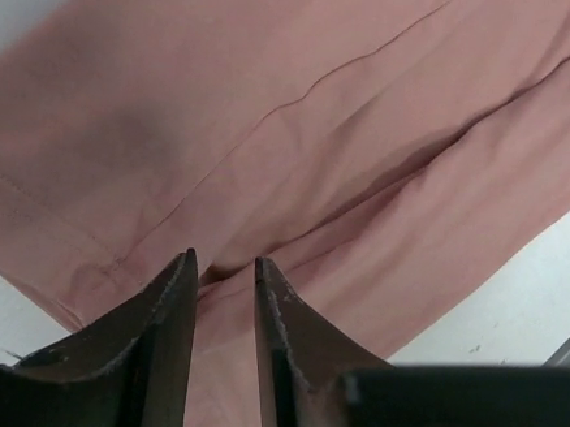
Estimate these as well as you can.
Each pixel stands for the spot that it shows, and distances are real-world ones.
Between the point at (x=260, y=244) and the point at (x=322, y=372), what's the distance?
0.151 m.

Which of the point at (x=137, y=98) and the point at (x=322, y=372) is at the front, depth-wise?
The point at (x=322, y=372).

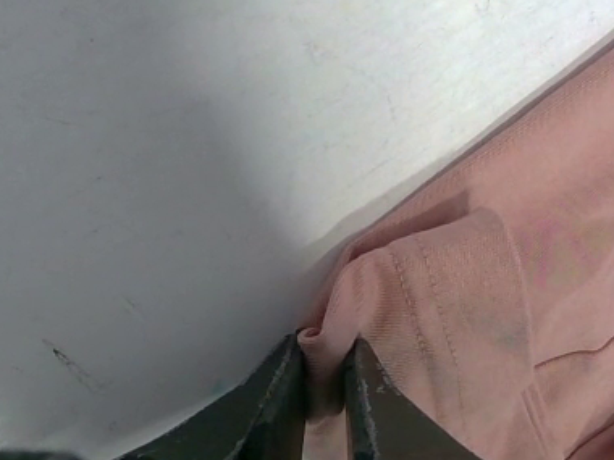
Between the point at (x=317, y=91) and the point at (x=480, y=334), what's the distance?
0.078 m.

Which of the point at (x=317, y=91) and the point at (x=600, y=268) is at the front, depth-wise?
The point at (x=317, y=91).

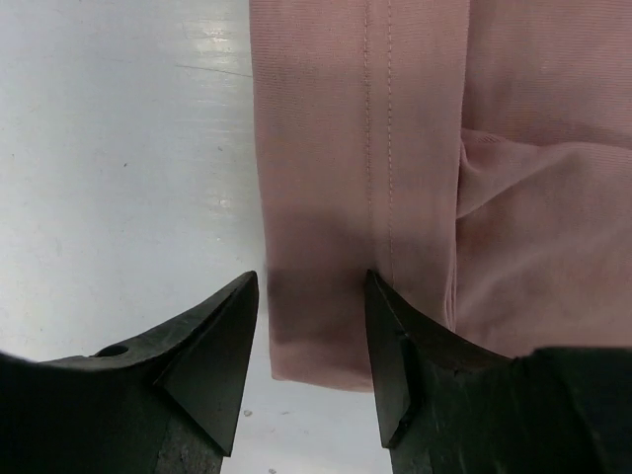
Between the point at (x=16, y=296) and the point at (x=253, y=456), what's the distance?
0.144 m.

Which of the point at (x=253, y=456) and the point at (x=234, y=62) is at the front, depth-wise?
The point at (x=234, y=62).

